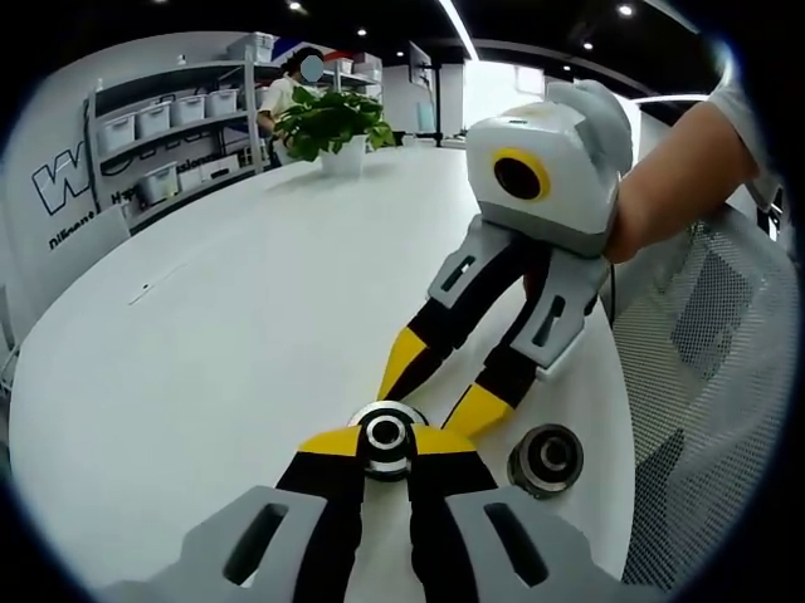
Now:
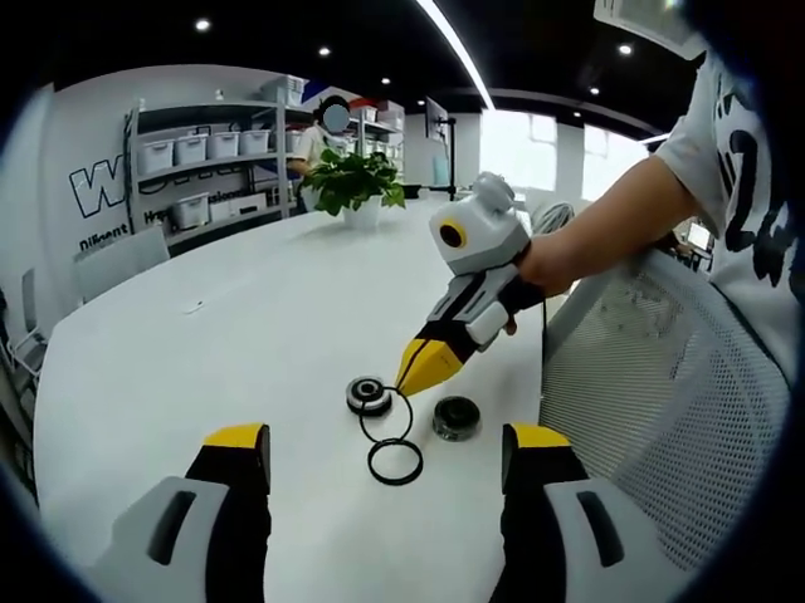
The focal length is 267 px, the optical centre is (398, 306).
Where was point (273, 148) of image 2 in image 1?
[243, 107]
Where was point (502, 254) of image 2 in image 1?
moved
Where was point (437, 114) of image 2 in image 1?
[420, 60]
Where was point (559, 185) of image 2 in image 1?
hidden
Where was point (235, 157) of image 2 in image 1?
[202, 120]
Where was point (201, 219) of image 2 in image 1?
[171, 190]
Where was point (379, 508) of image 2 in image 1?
out of view
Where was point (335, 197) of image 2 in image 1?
[310, 141]
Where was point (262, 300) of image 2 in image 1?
[218, 272]
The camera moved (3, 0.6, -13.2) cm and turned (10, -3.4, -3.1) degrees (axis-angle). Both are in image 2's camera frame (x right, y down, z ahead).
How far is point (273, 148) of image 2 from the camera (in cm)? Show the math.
Match in image 1: (243, 107)
Lens distortion: too large to triangulate
Depth ≈ 209.3 cm
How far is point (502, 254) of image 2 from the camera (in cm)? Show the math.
Match in image 1: it moved, so can't triangulate
Depth ≈ 19.8 cm
